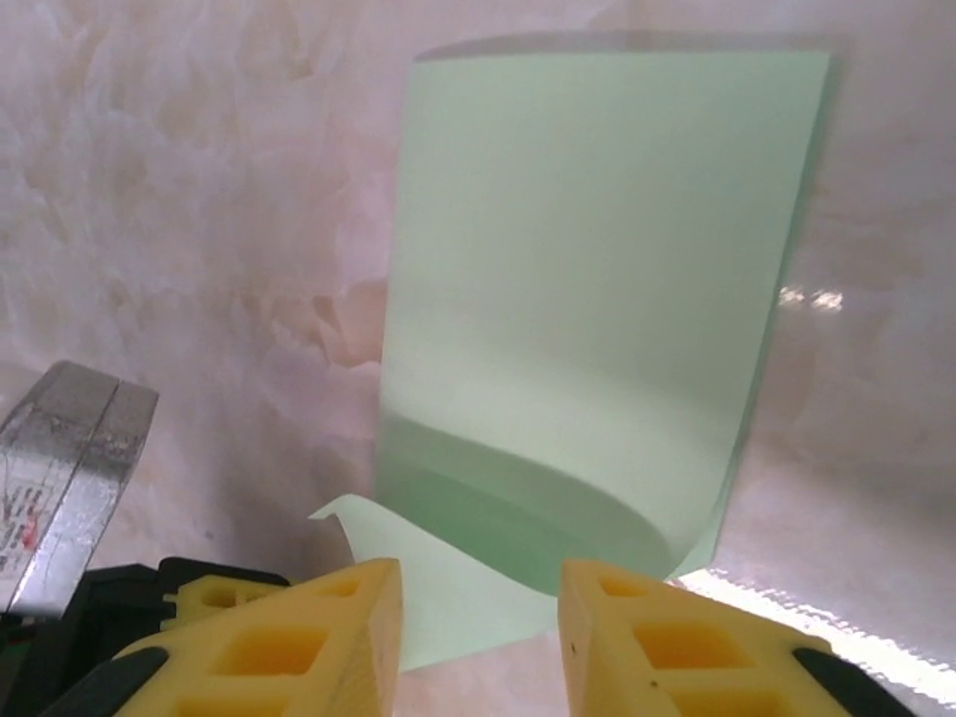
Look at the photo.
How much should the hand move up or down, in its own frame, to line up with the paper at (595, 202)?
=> 4.9 cm up
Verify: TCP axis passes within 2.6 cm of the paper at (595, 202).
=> no
